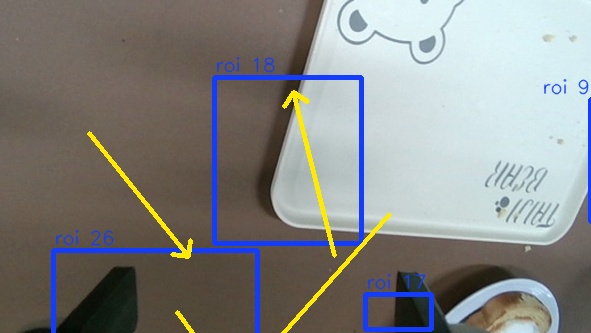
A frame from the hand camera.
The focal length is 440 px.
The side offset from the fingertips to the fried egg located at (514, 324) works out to 237 mm right.
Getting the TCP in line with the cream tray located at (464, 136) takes 168 mm right and 33 mm up.
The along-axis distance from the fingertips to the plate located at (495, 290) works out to 280 mm.
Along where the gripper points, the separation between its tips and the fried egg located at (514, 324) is 276 mm.
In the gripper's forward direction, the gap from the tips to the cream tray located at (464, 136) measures 253 mm.
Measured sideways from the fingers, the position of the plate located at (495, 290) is 218 mm right.
